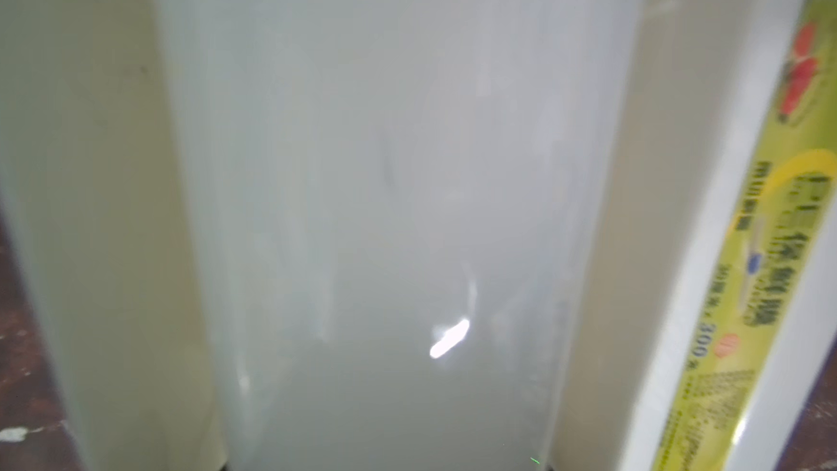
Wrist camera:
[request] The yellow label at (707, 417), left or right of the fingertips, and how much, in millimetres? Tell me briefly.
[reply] 107 mm right.
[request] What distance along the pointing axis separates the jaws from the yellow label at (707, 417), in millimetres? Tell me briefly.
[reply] About 5 mm.
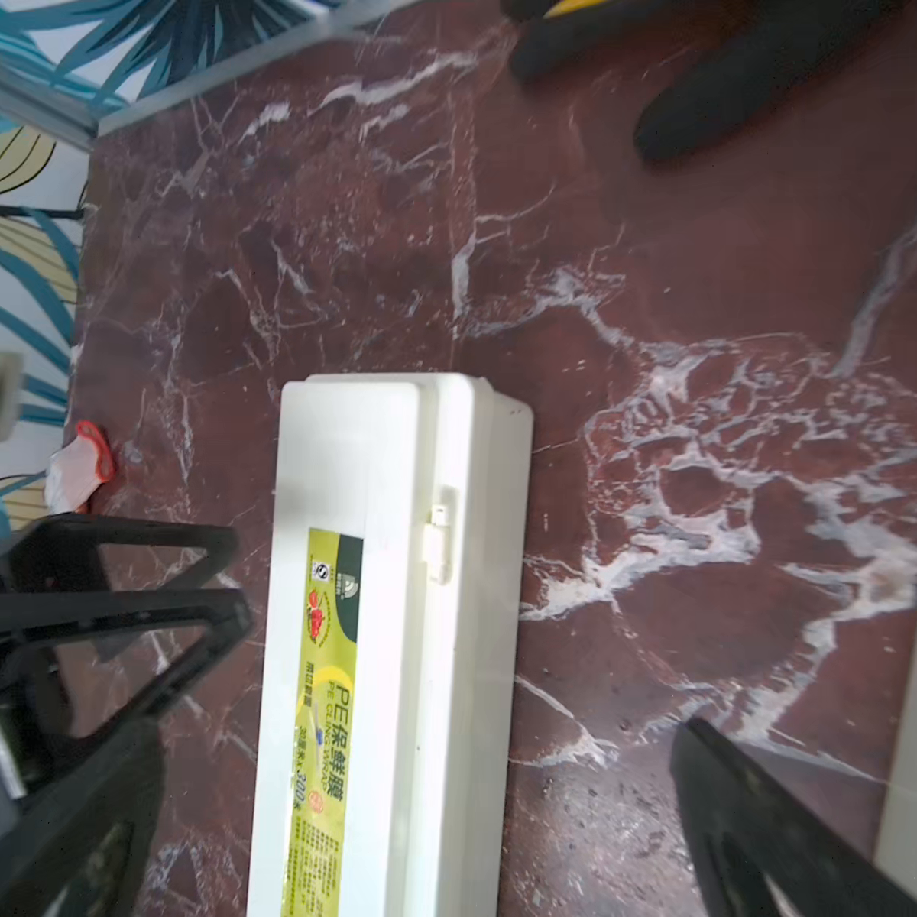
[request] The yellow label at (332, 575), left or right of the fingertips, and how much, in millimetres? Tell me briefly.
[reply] 35 mm left.
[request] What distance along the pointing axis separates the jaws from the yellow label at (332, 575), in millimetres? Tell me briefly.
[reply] About 106 mm.
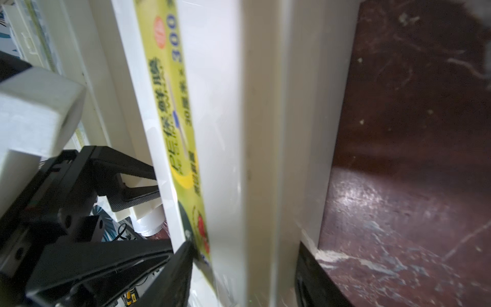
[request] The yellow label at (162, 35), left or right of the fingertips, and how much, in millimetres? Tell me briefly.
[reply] 24 mm left.
